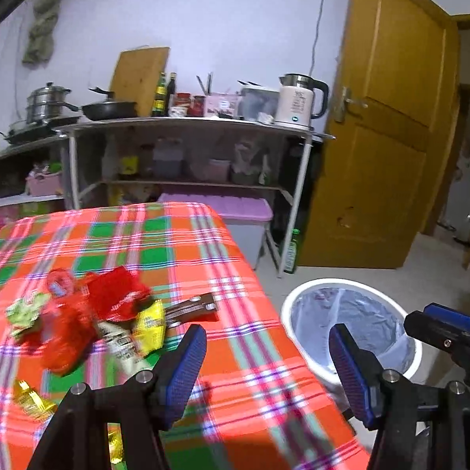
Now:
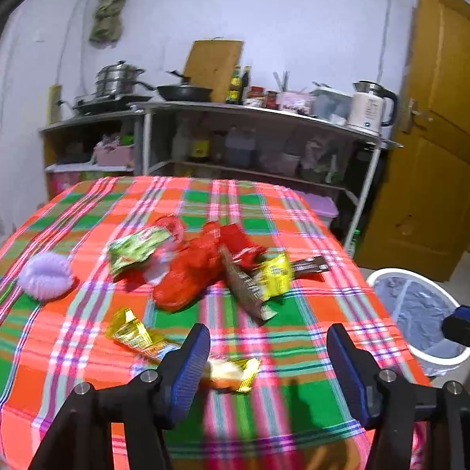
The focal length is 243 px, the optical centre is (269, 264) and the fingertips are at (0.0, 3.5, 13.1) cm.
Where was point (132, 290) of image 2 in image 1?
[33, 352]
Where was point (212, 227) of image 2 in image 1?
[86, 280]
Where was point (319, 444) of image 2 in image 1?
out of view
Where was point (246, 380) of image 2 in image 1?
[111, 451]
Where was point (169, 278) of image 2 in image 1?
[52, 342]
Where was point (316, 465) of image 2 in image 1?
out of view
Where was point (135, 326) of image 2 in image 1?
[29, 395]
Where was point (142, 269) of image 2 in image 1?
[36, 332]
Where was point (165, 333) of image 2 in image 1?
[56, 399]
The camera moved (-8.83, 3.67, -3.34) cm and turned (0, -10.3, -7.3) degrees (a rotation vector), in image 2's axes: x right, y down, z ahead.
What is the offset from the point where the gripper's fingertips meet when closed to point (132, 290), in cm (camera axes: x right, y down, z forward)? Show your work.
Match in image 1: (33, 352)
Lens distortion: too large to triangulate
Depth ≈ 22.8 cm
Right of the camera ≈ -14.6 cm
Down from the camera ≈ 2.7 cm
Offset = (right, down, depth) - fingertips = (-14.6, 2.7, 22.8) - (0.0, 3.5, 13.1) = (-14.6, -0.8, 9.7) cm
Would closing now pinch that exact spot? no
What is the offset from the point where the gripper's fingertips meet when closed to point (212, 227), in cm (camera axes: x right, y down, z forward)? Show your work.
Match in image 1: (86, 280)
Lens distortion: too large to triangulate
Depth ≈ 26.9 cm
Right of the camera ≈ -6.5 cm
Down from the camera ≈ -4.3 cm
Offset = (right, down, depth) - fingertips = (-6.5, -4.3, 26.9) - (0.0, 3.5, 13.1) = (-6.5, -7.8, 13.8) cm
Would closing now pinch that exact spot? no
